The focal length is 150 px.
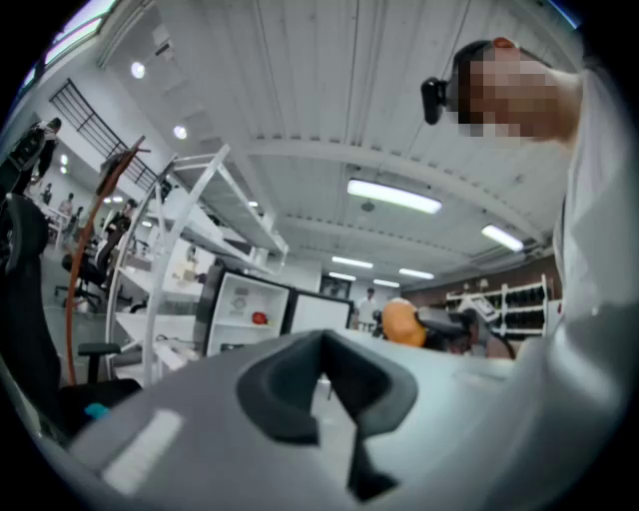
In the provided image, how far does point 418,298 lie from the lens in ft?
18.663

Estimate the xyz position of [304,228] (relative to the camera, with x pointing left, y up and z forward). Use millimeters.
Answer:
(402, 639, 3487)

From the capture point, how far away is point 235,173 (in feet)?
10.782

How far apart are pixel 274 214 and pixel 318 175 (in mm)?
1172

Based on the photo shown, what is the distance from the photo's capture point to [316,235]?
13.191 feet

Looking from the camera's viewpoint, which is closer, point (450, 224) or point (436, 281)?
point (450, 224)

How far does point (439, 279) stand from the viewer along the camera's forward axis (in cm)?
474.6

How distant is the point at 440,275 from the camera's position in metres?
4.766

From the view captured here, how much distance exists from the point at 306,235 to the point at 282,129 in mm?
2890

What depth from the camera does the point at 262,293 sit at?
929 millimetres

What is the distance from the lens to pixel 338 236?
376.9 cm

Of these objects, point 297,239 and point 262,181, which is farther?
point 297,239

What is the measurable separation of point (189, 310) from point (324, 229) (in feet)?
11.179

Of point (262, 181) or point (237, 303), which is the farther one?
point (262, 181)

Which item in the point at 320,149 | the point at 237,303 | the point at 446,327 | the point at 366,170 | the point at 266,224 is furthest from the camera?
the point at 266,224

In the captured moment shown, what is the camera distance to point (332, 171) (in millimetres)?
1900

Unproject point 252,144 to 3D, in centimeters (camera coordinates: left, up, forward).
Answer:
(85.8, 138.4, 152.7)

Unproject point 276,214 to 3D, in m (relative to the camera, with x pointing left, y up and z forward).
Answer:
(0.937, 0.857, 3.001)

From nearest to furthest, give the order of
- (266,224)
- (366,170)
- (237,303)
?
(237,303) < (366,170) < (266,224)

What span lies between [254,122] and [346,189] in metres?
1.545

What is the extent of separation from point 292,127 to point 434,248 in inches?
148.54

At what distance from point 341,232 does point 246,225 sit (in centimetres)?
221.9

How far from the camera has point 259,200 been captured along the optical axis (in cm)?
231.9
